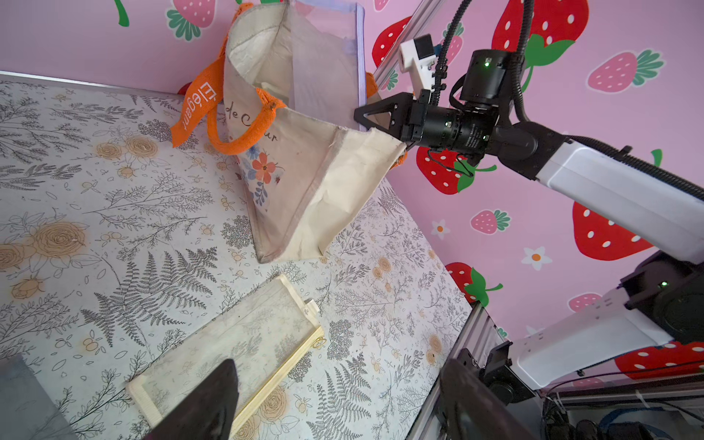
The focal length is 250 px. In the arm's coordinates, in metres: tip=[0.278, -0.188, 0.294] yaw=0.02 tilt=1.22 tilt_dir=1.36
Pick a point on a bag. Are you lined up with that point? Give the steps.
Bag: pixel (314, 167)
Spot straight below the gripper: (211, 418)
Offset right in the picture ≈ 0.015 m
Offset up in the picture ≈ 0.231 m
Picture right, in the arm's axes = (cos(yaw), sin(yaw)) = (cos(0.02), sin(0.02)) = (1.000, 0.020)
Picture up, in the arm's axes = (-sin(yaw), cos(yaw)) = (-0.020, 1.000)
Move = offset right × picture right + offset up × picture up = 0.015 × (1.000, 0.020) + 0.231 × (-0.020, 1.000) = (0.010, 0.231) m
New position = tip + move = (0.278, -0.188) + (0.010, 0.231) = (0.288, 0.043) m
Distance to move = √(0.010² + 0.231²) = 0.231 m
Lined up (within 0.02 m)? 0.231 ≥ 0.02, so no
